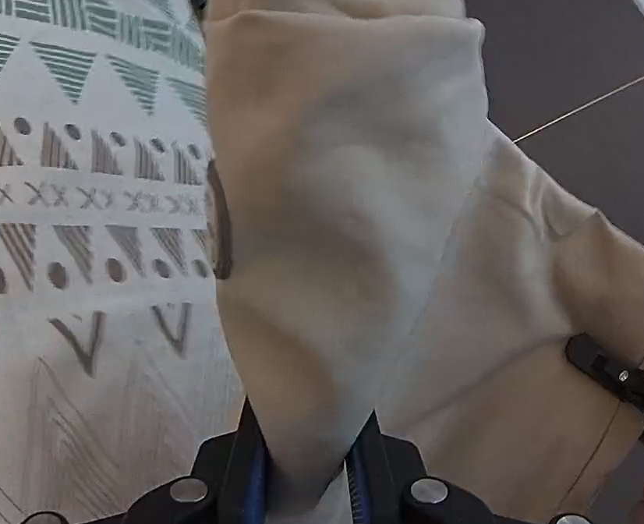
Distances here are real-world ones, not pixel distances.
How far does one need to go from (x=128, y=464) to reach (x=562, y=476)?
8.84 inches

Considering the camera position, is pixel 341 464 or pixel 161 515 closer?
pixel 161 515

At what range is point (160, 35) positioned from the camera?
0.45m

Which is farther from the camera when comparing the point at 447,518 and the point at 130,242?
the point at 130,242

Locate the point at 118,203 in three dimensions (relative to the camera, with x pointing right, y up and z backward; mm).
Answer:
(-146, 43, -324)

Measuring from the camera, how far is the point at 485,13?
1.04 meters

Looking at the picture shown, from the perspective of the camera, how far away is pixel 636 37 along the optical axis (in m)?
0.89

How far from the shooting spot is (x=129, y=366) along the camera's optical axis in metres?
0.27

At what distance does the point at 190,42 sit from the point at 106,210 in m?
0.29

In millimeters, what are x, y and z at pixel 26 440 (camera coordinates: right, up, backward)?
(-147, -89, -195)

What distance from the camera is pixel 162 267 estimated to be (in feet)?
1.08

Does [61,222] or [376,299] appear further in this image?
[61,222]

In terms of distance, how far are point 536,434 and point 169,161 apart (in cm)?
34.3

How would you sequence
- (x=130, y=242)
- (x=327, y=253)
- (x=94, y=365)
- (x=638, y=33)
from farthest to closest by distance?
(x=638, y=33), (x=130, y=242), (x=94, y=365), (x=327, y=253)

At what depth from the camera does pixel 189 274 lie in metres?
0.35

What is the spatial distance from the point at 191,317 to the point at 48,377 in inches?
4.68

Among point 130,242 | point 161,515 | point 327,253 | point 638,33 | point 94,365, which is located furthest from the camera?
point 638,33

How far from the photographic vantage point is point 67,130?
0.31m

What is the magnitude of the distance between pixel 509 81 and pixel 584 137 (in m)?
0.22

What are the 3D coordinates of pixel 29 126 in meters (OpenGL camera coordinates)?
(-0.204, 0.097, -0.283)

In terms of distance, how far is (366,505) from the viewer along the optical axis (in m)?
0.08

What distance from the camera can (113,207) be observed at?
318 mm

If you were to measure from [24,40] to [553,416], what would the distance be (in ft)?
1.45
